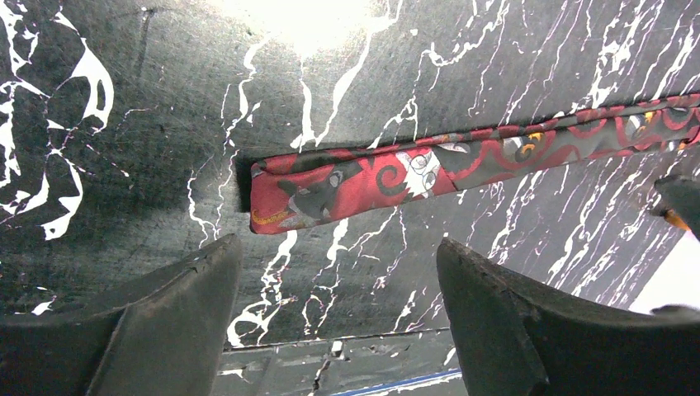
What's the 3D distance pixel (551, 212) to pixel (245, 221) (cm)? Leave out the unit. 29.4
Could you work out the distance between pixel (484, 116) and pixel (126, 121) (cm)? Leave out the unit. 20.6
Can you tell how far pixel (498, 48) is from the camera (cm)? Leave out the unit. 21.5
Which lies at the greater depth: pixel (551, 212) or pixel (163, 240)? pixel (551, 212)
For pixel (245, 221) and pixel (126, 121), whose distance to the camera is larger? pixel (245, 221)
